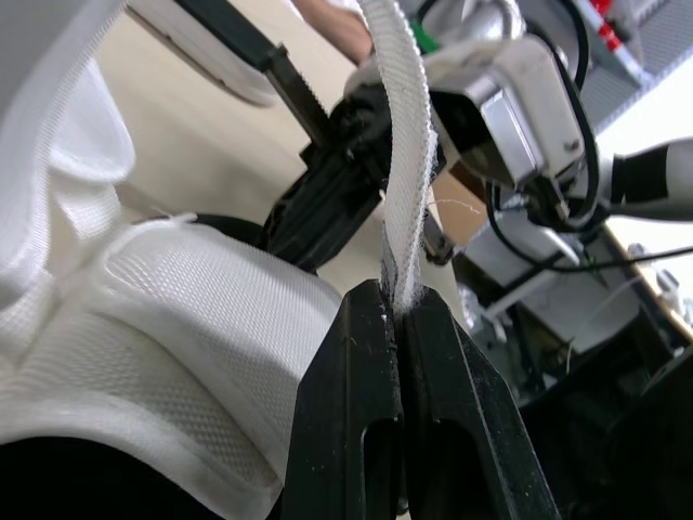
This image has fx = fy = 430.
depth to the surface at (178, 225): 12 centimeters
depth to the surface at (267, 503): 8 centimeters
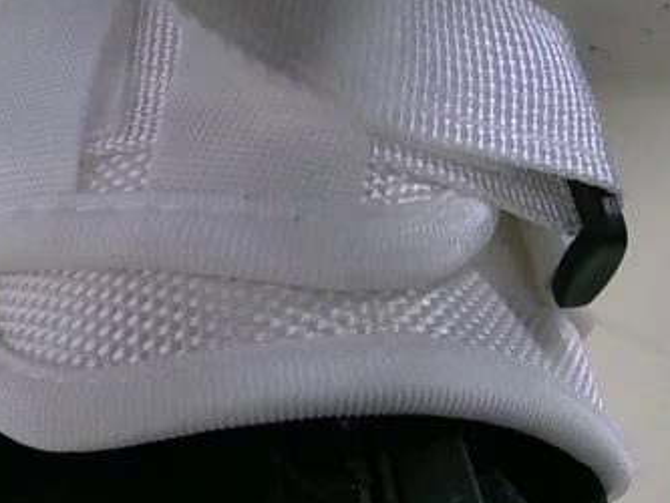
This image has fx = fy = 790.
depth to the white straps at pixel (254, 137): 8 centimeters
depth to the surface at (469, 202): 8 centimeters
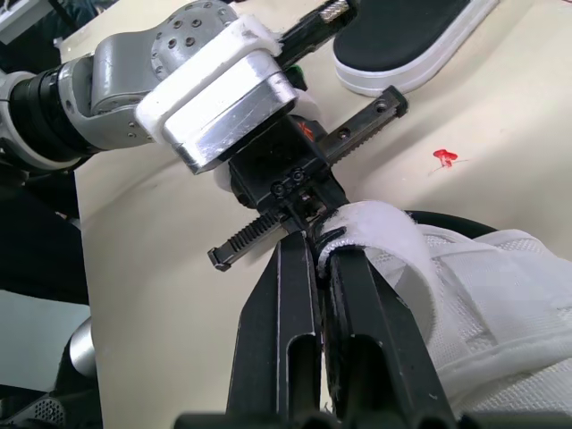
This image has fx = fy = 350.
depth to the white strap at pixel (381, 223): 9 centimeters
depth to the surface at (543, 115): 20 centimeters
